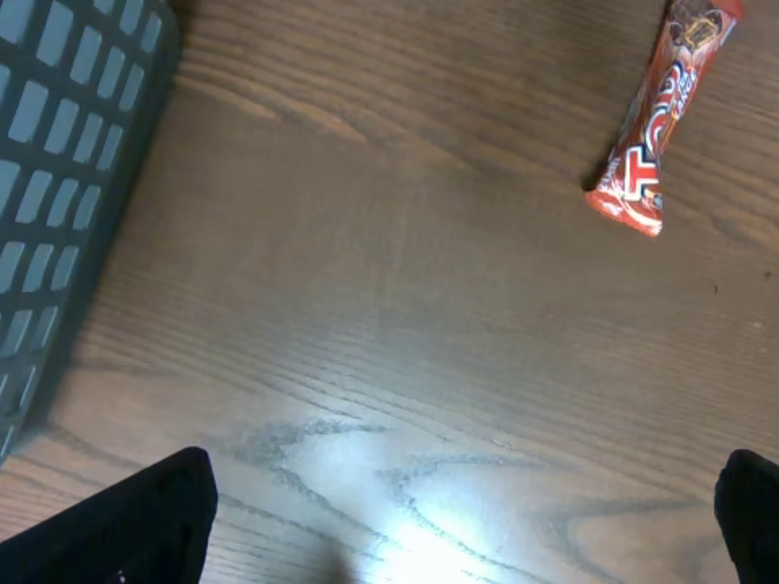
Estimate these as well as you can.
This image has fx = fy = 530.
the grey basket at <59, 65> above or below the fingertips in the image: above
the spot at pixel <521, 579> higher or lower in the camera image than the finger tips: lower
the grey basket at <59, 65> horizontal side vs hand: left
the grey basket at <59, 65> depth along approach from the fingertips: 19 cm
